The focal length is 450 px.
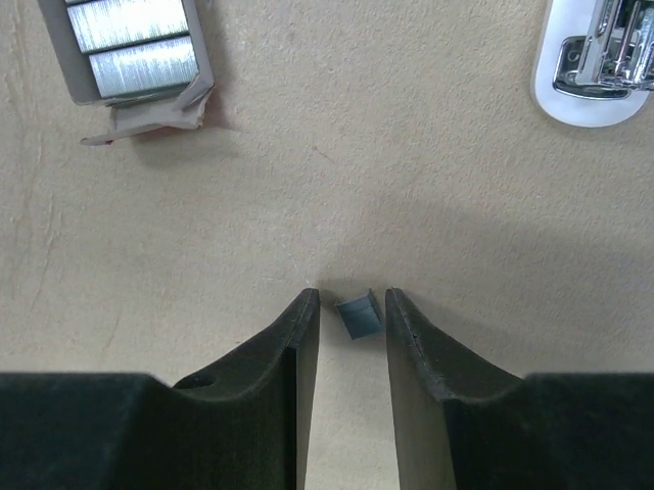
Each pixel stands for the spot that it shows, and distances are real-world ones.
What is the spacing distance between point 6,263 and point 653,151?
226 mm

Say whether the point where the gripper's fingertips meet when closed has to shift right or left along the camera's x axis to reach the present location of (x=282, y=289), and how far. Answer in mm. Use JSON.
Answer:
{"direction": "left", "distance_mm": 24}

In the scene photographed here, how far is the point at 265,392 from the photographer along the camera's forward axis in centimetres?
6.6

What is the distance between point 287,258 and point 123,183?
0.06 meters

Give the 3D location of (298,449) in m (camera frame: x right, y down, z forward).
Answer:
(-0.006, 0.045, 0.097)

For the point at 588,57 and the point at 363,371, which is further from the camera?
the point at 363,371

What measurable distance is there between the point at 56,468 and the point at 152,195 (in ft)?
0.44

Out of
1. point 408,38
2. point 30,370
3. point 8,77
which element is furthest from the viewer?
point 30,370

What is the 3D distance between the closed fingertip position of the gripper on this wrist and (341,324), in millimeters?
15

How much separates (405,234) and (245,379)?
8.2cm

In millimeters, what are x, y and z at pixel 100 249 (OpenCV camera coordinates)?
(-82, 2, 166)

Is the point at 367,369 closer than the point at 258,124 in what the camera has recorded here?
No

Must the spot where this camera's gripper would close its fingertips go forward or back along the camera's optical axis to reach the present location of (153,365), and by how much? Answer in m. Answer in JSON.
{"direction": "forward", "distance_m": 0.032}

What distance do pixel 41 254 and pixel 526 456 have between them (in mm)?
184

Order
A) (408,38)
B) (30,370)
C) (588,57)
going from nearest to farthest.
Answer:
1. (588,57)
2. (408,38)
3. (30,370)

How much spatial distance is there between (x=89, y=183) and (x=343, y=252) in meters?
0.09

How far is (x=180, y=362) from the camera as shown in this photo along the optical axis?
0.584 ft

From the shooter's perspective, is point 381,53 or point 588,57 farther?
point 381,53

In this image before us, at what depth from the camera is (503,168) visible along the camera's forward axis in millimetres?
131

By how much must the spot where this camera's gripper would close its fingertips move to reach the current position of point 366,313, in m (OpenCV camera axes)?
(0.005, 0.006, 0.004)

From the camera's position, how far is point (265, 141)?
14.1 cm

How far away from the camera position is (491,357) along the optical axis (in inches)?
6.01

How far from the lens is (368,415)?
170 mm

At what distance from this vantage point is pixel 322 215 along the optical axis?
146mm

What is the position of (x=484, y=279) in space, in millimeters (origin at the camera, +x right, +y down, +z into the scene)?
(52, 11, 143)

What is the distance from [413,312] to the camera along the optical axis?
11.6 centimetres

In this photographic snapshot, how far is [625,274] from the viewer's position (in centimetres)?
13.4
